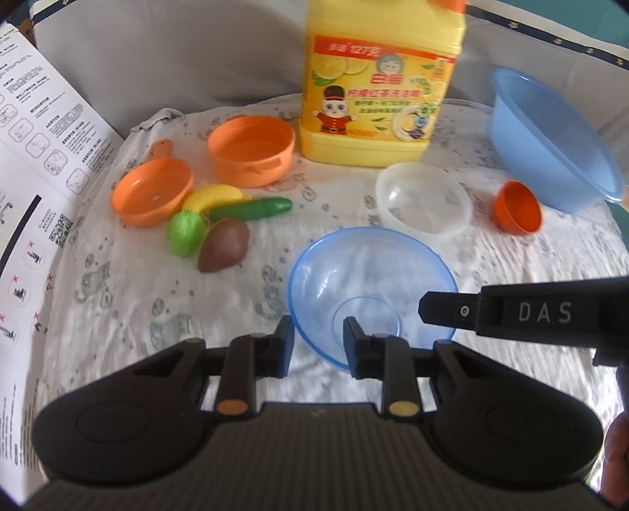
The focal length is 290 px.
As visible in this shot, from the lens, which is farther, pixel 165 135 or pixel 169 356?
pixel 165 135

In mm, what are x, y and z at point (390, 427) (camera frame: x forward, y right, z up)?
(53, 16, -38)

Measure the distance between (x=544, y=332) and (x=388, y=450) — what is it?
0.201 ft

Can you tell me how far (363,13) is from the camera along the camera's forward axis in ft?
0.593

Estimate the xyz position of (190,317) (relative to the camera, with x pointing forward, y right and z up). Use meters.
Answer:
(0.210, -0.099, -0.051)

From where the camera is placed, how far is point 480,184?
1.039 ft

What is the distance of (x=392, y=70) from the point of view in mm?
224

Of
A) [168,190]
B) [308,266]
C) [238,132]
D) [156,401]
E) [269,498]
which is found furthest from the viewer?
[238,132]

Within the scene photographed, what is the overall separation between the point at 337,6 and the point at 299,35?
168mm

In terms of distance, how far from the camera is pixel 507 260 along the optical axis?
0.860 ft

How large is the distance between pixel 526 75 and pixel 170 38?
573 millimetres

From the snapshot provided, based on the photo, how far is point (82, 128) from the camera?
12.88 inches

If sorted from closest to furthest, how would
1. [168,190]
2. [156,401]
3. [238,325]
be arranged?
[156,401]
[238,325]
[168,190]

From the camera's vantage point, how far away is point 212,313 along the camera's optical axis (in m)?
0.213

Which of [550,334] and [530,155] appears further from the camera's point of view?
[530,155]

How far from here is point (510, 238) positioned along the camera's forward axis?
280 millimetres

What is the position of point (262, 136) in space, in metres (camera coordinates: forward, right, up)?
(0.315, -0.063, 0.134)

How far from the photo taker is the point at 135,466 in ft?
0.117

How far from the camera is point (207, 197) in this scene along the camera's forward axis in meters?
0.251

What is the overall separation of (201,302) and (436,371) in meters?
0.186

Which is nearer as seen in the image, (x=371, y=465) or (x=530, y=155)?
(x=371, y=465)

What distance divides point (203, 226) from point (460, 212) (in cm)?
23.9

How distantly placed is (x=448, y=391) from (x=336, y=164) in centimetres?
28.2
